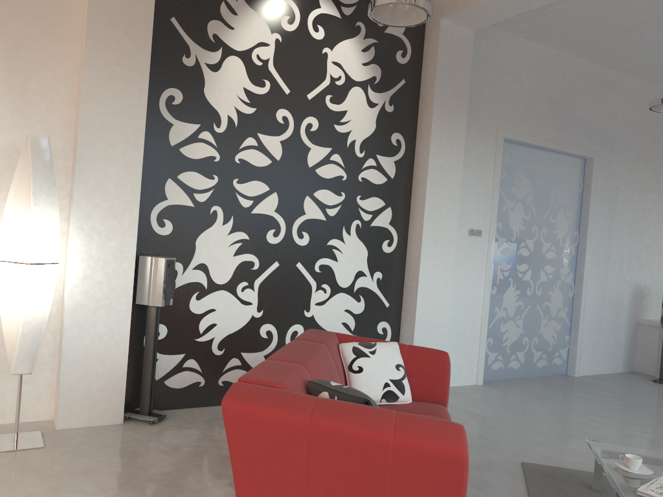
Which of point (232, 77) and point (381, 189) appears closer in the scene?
point (232, 77)

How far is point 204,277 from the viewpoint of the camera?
13.9ft

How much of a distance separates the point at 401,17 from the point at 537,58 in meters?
2.87

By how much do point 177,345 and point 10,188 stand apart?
60.8 inches

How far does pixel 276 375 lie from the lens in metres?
2.42

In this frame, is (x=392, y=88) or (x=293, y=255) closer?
(x=293, y=255)

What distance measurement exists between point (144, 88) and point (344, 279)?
218 centimetres

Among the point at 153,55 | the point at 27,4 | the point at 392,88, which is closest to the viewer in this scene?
the point at 27,4

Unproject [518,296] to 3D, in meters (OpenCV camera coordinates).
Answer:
(1.99, 0.50, 6.09)

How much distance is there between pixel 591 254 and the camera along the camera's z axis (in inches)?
257

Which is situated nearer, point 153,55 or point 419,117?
point 153,55

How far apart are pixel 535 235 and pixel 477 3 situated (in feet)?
8.58

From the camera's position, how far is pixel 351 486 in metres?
2.10

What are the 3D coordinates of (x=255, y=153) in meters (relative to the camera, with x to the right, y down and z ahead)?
(-0.58, -0.73, 4.38)

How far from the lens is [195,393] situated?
13.9 ft

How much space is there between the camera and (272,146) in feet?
14.6

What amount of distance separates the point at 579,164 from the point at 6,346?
5.84 meters

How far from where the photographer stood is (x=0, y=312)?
327 cm

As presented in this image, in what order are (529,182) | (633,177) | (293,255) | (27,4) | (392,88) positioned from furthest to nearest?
1. (633,177)
2. (529,182)
3. (392,88)
4. (293,255)
5. (27,4)

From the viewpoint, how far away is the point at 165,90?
4009 millimetres

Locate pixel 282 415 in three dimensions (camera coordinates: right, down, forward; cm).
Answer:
(-18, 61, 211)

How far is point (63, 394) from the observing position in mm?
3602

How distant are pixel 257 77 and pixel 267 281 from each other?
156 cm
